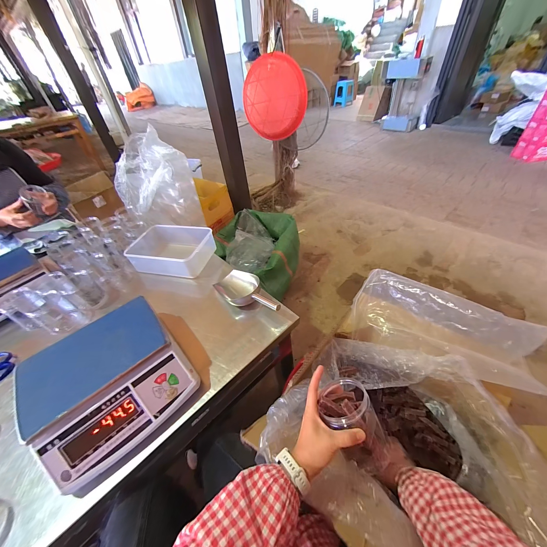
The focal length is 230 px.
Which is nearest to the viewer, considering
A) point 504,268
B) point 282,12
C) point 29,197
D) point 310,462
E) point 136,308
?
point 310,462

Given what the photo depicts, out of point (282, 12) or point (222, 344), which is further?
point (282, 12)

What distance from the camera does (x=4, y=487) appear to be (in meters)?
0.42

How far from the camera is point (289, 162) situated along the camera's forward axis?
210.3cm

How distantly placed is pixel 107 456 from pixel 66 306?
48.8cm

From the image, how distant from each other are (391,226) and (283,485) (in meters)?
1.91

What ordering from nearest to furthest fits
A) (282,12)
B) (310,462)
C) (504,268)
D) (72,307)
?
(310,462) → (72,307) → (504,268) → (282,12)

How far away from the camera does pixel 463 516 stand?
1.122 feet

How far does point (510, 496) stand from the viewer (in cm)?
37.7

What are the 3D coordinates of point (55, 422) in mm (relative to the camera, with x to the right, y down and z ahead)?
(-378, 258, 399)

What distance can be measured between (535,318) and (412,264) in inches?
24.47

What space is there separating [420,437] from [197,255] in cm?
80.1

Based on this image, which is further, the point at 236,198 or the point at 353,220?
the point at 353,220

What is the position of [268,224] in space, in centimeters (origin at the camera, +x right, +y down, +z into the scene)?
(-3.2, -29.4, 136.8)

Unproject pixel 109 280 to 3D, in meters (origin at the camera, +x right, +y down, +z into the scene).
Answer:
(-0.574, 0.023, 0.805)

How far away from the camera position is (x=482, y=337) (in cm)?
53.2

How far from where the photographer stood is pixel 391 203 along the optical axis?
223.2cm

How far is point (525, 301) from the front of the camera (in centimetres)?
128.2

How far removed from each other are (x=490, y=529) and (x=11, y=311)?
44.69 inches

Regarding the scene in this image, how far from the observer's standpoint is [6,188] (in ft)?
3.32

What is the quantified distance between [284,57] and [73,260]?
1.78 meters

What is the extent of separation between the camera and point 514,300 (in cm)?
130.2
